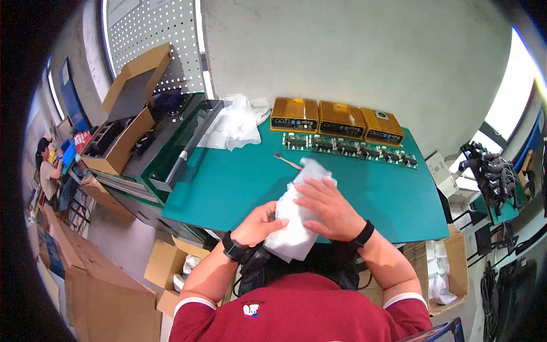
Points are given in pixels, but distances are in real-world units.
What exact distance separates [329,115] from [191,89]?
24.25 inches

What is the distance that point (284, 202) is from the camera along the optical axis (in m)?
0.354

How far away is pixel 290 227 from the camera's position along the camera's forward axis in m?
0.346

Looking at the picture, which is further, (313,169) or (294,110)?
(294,110)

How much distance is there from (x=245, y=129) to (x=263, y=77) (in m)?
0.260

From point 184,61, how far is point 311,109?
582 mm

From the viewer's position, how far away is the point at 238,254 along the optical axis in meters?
0.302

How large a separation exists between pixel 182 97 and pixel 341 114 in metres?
0.706

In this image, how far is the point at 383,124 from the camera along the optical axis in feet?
2.116

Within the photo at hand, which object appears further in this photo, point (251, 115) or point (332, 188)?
point (251, 115)

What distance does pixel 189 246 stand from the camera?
801 mm

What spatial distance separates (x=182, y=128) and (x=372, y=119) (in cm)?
74.5

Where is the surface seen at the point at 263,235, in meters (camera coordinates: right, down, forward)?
(-0.051, 0.108, 0.318)

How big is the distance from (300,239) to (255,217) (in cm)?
10.2

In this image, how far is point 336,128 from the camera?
64.9 centimetres

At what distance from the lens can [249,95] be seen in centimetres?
74.2

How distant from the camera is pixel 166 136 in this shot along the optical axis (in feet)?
1.530

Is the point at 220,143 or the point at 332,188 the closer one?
the point at 332,188

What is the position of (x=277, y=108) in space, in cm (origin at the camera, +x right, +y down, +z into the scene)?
(-5.3, -27.9, 66.3)

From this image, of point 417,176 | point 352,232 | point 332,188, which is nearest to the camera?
point 352,232

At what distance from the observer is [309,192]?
1.029 ft

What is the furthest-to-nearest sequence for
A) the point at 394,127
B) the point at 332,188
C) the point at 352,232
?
1. the point at 394,127
2. the point at 332,188
3. the point at 352,232

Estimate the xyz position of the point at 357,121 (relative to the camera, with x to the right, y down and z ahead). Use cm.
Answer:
(26.6, -22.5, 63.3)
